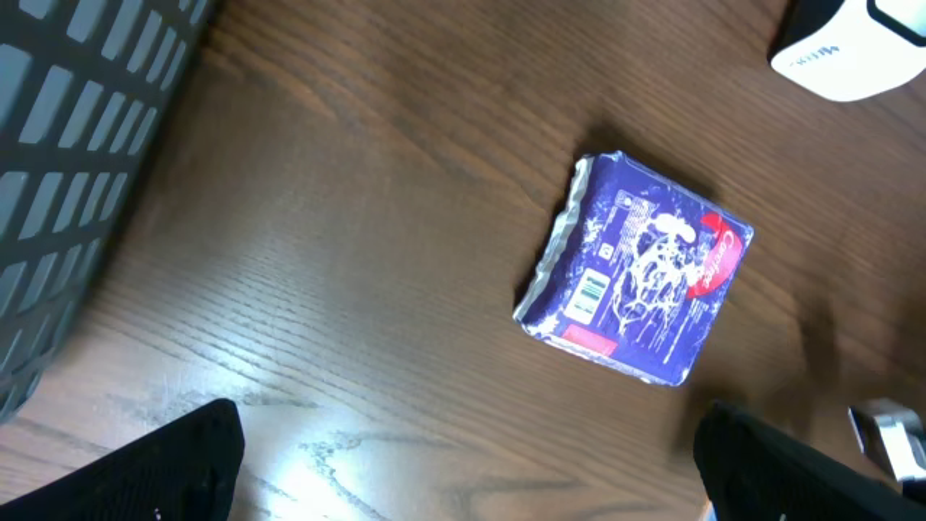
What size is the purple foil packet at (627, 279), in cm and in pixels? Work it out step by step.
Real size ≈ 12.6 cm
Edge pixels: (592, 360), (672, 182)
Apparent size = √((672 - 592)² + (360 - 182)²) = 195 px
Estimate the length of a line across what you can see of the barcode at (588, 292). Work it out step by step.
Real size ≈ 3.4 cm
Edge pixels: (575, 320), (599, 272)
Apparent size = √((599 - 575)² + (320 - 272)²) = 54 px
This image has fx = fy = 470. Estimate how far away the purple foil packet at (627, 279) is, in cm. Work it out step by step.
Depth = focal length × real size / apparent size = 470 × 12.6 / 195 = 30.4 cm
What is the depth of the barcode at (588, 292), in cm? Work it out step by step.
Depth = focal length × real size / apparent size = 470 × 3.4 / 54 = 29.6 cm
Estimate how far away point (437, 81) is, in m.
0.311
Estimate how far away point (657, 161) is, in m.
0.357
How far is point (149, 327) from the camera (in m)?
0.290
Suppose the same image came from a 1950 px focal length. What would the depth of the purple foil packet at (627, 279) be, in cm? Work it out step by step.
Depth = focal length × real size / apparent size = 1950 × 12.6 / 195 = 126.0 cm
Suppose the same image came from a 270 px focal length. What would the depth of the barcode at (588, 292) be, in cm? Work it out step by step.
Depth = focal length × real size / apparent size = 270 × 3.4 / 54 = 17.0 cm
